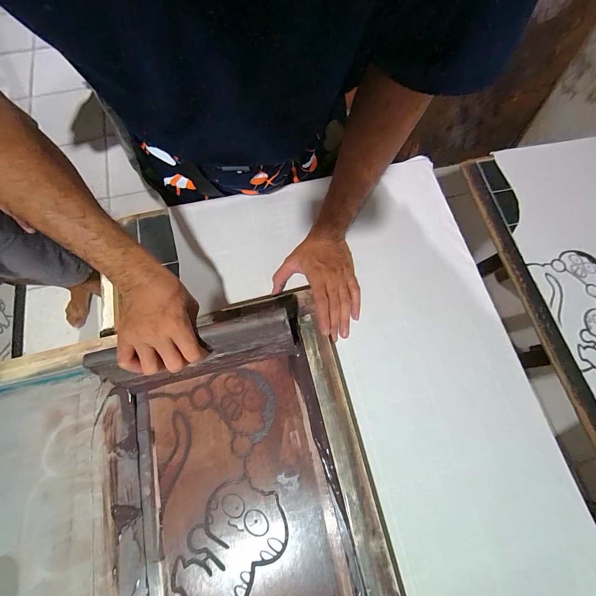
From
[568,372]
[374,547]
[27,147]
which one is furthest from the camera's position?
[568,372]

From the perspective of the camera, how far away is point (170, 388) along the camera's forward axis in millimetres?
428

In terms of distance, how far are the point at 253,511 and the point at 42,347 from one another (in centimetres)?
131.2

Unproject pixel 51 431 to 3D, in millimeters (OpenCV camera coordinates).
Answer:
(-352, 191, 411)

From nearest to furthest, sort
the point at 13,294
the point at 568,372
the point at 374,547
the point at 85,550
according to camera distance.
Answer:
the point at 374,547
the point at 85,550
the point at 568,372
the point at 13,294

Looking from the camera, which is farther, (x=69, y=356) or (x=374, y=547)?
(x=69, y=356)

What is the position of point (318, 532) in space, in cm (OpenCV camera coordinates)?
(2.6, 29.9, 36.5)

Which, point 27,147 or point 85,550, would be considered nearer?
point 27,147

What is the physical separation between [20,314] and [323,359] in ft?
4.773

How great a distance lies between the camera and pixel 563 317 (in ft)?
2.137

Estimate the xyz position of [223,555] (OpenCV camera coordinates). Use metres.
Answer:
(-0.094, 0.324, 0.362)

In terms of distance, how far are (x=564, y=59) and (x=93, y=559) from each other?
202.3cm

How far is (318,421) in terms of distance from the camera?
0.401 m

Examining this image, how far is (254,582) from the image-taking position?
35.1 cm

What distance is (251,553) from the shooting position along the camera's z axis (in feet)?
1.186

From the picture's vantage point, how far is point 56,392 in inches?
16.84

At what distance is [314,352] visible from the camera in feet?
1.323

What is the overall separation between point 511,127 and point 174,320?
1.788 m

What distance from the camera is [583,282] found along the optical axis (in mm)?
681

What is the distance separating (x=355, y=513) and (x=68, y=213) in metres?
0.462

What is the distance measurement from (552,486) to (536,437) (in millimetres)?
59

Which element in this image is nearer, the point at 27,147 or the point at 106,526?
the point at 27,147

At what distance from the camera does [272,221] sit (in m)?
0.521
